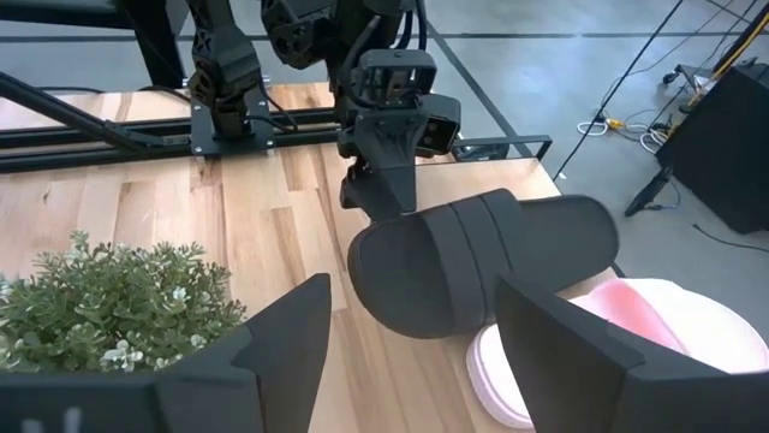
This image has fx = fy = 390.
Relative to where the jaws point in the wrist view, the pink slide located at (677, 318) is 0.118 m down.
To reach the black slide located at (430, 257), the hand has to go right.
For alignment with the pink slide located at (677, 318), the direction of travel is right.
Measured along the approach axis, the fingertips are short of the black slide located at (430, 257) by 0.177 m.
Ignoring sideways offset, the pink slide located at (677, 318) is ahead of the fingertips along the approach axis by 0.152 m.
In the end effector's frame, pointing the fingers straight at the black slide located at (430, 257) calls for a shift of 0.028 m right and 0.079 m down.
